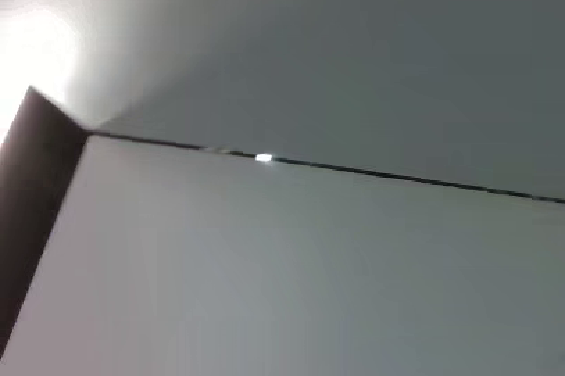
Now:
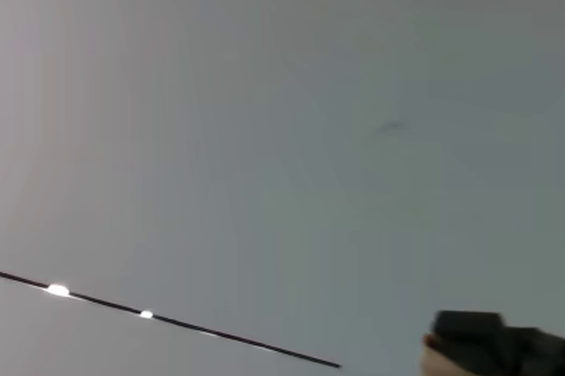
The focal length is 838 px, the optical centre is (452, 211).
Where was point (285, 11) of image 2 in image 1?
[455, 261]
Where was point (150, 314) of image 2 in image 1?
out of view
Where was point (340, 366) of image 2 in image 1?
out of view
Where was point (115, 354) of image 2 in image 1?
out of view
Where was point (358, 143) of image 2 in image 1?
[526, 375]
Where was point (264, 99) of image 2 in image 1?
[439, 339]
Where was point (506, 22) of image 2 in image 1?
out of view
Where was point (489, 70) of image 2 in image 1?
out of view
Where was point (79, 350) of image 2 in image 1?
out of view
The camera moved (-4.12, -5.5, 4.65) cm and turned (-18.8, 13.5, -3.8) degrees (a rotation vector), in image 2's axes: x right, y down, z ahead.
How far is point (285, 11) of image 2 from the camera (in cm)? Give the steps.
Match in image 1: (455, 261)
Lens distortion: small
Without the rotation = (455, 261) rotated by (18.8, -13.5, 3.8) degrees = (255, -30)
Parallax in y = -30 - 11 = -41 px
Pixels from centre = -30 - 211 = -241 px
Depth = (focal length * move down - pixels from centre * move ahead) / parallax = (838 * (-5.5) - (-241) * 4.65) / (-41) = (-4609 - (-1120.65)) / (-41) = -3488.35 / (-41) = 85.1 cm
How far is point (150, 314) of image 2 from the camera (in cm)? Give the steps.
Match in image 1: out of view, so can't triangulate
Depth ≈ 82.8 cm
